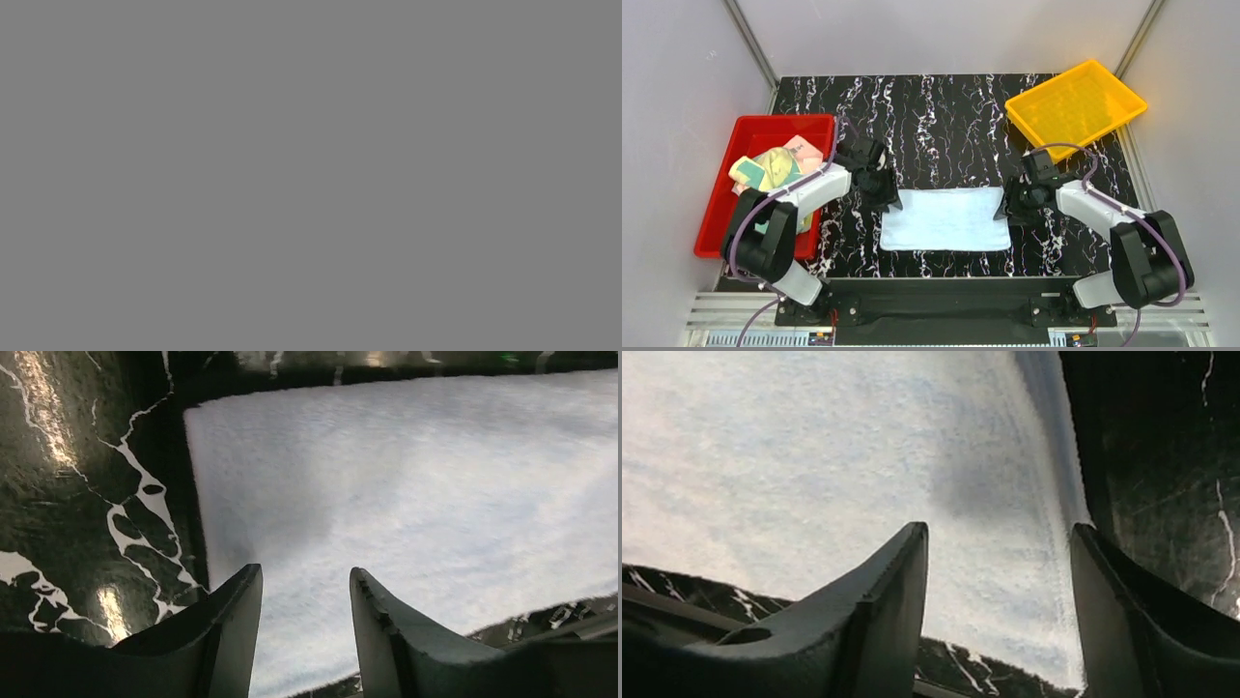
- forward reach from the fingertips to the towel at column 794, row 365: 5 cm
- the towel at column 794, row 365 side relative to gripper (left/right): left
